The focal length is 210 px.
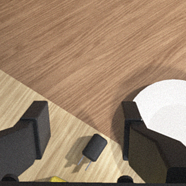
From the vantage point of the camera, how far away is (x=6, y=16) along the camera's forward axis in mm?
367

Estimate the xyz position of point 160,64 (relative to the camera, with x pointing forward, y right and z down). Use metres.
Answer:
(0.365, 0.116, -0.048)

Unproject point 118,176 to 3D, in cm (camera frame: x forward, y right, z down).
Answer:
(30.3, 3.7, 11.9)

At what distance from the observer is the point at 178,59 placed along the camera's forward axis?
0.372m

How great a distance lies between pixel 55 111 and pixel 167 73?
7.72 inches

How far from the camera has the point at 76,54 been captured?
35.7 centimetres

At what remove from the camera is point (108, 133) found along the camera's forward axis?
0.321 meters

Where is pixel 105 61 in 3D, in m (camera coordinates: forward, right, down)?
(0.358, 0.021, -0.053)

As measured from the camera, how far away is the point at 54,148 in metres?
0.307

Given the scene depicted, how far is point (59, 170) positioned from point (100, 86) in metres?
0.140

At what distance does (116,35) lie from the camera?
1.231 ft

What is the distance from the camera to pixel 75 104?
330mm

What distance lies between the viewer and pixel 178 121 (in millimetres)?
332

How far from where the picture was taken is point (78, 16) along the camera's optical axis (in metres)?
0.380
